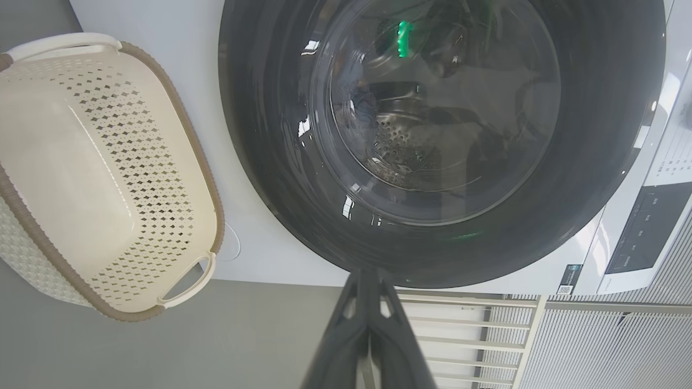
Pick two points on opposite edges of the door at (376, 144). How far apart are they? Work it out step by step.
Real size ~ 44.5 cm
Endpoints: (234, 144), (632, 144)
Size in the image = 632 - 234 = 398 px
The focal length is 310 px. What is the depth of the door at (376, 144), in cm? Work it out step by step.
Depth = focal length * real size / size in the image = 310 * 44.5 / 398 = 34.7 cm
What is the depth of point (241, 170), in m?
0.447
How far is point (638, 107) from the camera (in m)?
0.292
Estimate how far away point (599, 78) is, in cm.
29.6
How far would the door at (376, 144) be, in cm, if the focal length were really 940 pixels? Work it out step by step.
Depth = focal length * real size / size in the image = 940 * 44.5 / 398 = 105.1 cm
